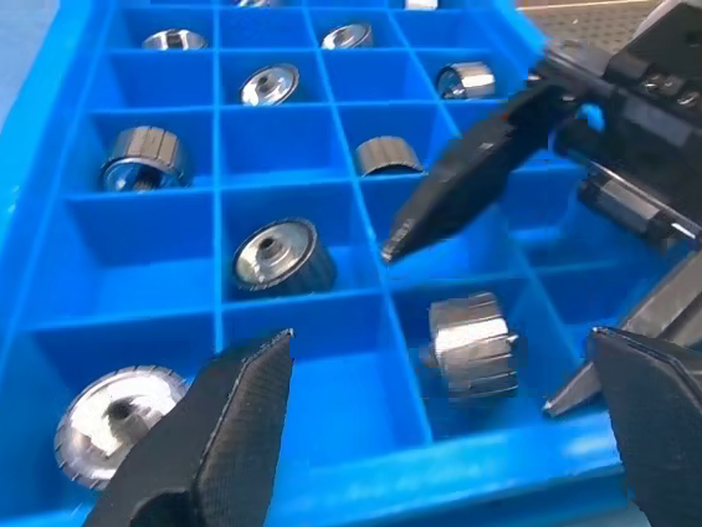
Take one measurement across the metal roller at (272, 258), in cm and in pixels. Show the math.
Actual size ≈ 3.5 cm
Edges: (233, 263), (327, 252)
Size in the image = sqrt((327 - 233)^2 + (263 - 252)^2) = 95 px
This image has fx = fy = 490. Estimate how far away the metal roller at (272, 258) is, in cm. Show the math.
Distance = focal length * actual size / size in the image = 490 * 3.5 / 95 = 18.1 cm
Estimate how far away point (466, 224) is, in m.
0.169
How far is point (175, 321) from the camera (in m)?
0.145
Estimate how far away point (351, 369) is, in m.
0.178
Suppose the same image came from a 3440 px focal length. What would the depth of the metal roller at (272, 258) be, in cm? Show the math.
Distance = focal length * actual size / size in the image = 3440 * 3.5 / 95 = 126.7 cm
